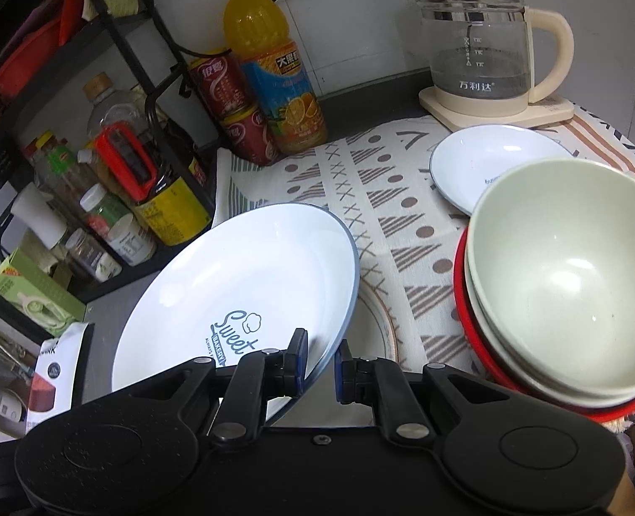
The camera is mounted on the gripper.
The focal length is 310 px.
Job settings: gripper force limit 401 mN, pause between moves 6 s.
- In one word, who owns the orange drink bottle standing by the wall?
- Unknown
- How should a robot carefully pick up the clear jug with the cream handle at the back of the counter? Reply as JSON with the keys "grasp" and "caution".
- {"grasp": "close firmly around the handle", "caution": "keep it upright and avoid knocking the glass"}
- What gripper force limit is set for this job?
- 401 mN
- Would you say the point at (164, 152) is behind the point at (526, 276), depth-wise, from the camera's view? Return a boolean.
- True
- Give me the difference in range between the point at (164, 71) and the point at (505, 190), the first being farther.
- 209 millimeters.
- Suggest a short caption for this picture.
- Robot gripper handling crockery on a kitchen counter
- Please estimate how far the small white plate located at (479, 166) lies from the point at (526, 276).
- 182 millimeters.
- Depth reading at the small white plate located at (479, 166)?
- 314 millimeters.
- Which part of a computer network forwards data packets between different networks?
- A router
